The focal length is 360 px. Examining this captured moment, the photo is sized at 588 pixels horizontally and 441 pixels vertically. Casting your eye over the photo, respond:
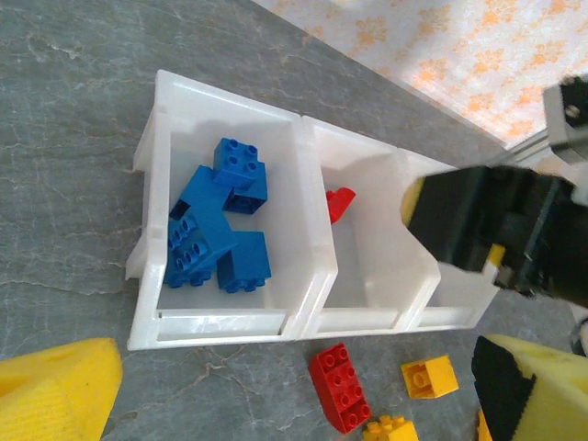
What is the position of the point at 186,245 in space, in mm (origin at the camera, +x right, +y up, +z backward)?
(-66, -16, -232)

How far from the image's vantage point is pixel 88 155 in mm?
279

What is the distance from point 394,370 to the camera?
35.7cm

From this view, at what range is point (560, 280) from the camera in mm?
186

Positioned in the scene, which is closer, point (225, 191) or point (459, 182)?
point (459, 182)

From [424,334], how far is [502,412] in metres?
0.347

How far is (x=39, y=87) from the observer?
27.9cm

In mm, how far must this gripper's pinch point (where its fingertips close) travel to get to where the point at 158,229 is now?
136

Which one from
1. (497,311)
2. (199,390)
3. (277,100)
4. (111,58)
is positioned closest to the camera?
(199,390)

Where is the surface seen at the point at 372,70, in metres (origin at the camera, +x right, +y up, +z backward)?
(0.137, 0.249, -0.593)

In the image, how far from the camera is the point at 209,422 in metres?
0.249

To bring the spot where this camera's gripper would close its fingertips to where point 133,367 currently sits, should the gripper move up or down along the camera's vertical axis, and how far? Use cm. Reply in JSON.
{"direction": "down", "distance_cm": 6.2}

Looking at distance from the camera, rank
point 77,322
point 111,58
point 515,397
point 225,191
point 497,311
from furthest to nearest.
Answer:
1. point 497,311
2. point 111,58
3. point 225,191
4. point 77,322
5. point 515,397

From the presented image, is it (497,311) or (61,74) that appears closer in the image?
(61,74)

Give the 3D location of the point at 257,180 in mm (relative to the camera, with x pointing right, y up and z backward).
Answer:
(-28, 35, -314)

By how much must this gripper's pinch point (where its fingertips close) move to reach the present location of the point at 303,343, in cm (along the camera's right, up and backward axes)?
(1.1, -7.2, -22.2)

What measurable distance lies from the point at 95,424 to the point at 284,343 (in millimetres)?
230

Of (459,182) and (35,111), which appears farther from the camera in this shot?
(35,111)

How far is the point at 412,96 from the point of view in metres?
0.631

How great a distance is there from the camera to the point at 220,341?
0.796 feet

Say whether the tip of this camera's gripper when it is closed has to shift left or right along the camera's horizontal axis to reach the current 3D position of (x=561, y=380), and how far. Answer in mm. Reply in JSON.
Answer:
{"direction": "right", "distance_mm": 49}

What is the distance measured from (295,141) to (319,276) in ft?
0.369

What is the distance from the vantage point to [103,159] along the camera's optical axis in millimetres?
284

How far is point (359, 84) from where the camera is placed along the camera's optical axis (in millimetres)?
546

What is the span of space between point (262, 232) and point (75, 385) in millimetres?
219

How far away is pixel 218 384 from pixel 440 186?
0.676 ft

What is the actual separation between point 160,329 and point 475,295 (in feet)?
1.083
